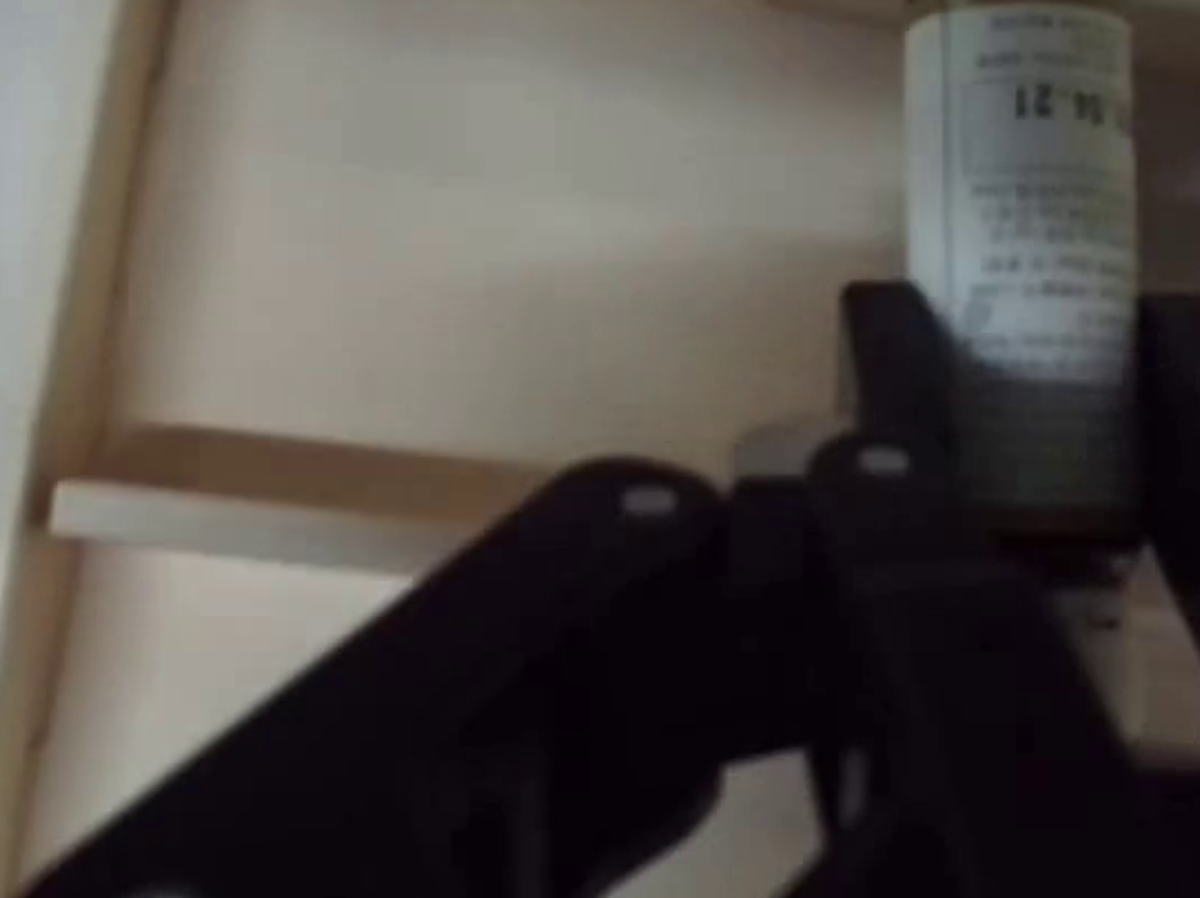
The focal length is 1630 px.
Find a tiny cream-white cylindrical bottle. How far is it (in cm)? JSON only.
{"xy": [1019, 165], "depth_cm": 16.3}
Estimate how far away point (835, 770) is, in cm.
11.8
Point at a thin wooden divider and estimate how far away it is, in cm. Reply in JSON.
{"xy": [245, 519], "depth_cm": 20.3}
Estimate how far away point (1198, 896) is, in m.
0.08
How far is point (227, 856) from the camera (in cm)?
8.5
